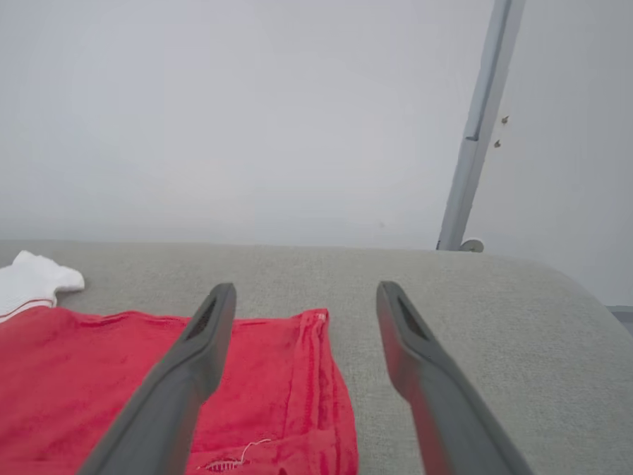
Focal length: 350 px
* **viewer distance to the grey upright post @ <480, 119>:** 53.9 centimeters
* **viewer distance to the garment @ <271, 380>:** 26.1 centimeters
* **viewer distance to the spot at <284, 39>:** 46.6 centimeters
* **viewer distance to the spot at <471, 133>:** 55.1 centimeters
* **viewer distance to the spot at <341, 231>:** 63.1 centimeters
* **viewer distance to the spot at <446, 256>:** 42.8 centimeters
